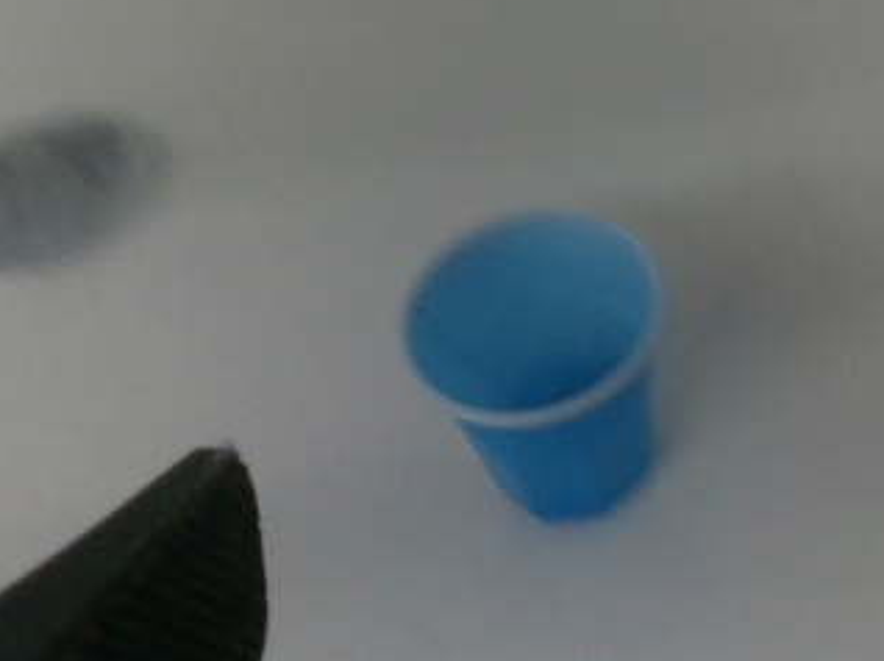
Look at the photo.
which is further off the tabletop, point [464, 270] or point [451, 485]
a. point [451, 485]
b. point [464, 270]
b
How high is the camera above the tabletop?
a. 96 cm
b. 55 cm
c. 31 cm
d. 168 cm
c
